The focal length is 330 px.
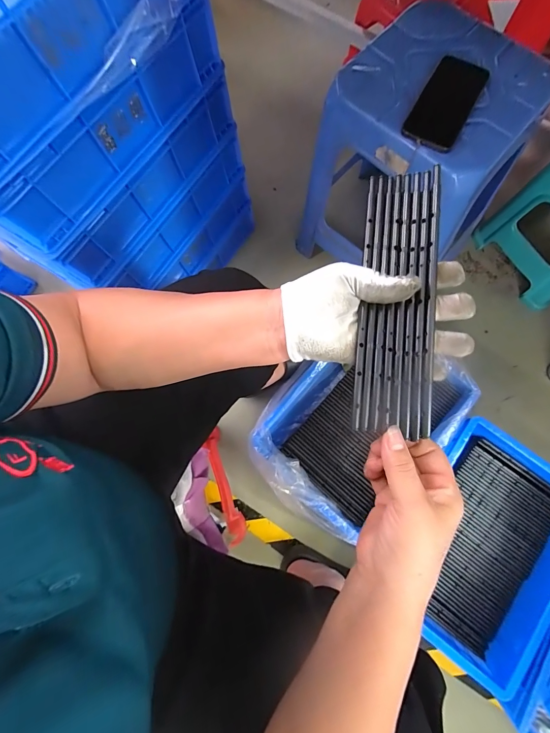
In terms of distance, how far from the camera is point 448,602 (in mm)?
684

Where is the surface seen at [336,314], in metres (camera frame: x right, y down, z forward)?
(0.053, -0.044, 0.265)

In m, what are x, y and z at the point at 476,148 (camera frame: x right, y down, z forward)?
(0.287, -0.310, 0.421)

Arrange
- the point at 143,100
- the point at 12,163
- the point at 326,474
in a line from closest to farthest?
the point at 12,163, the point at 143,100, the point at 326,474

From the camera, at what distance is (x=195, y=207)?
2.095 feet

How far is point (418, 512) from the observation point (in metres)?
0.227

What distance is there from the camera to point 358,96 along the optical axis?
17.72 inches

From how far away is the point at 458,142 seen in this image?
0.419 metres

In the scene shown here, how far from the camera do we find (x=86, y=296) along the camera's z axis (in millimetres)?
324

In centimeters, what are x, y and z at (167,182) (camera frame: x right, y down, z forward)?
(-17.4, -30.8, 55.3)

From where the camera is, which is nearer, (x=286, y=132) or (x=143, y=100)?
(x=143, y=100)

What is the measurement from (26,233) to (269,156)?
30.09 inches

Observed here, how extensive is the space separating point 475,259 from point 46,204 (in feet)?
3.010

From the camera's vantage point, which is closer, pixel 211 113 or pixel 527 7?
pixel 211 113

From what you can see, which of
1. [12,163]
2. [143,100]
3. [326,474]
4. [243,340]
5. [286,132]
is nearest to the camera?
[243,340]

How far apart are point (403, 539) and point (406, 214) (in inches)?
9.94

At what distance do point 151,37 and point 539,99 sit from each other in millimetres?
530

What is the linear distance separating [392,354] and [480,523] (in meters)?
0.652

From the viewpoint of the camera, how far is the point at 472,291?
818 mm

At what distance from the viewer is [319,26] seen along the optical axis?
3.036 feet

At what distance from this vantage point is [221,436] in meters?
0.799

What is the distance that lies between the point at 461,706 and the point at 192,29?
134.5 cm

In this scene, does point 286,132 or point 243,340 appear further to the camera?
point 286,132
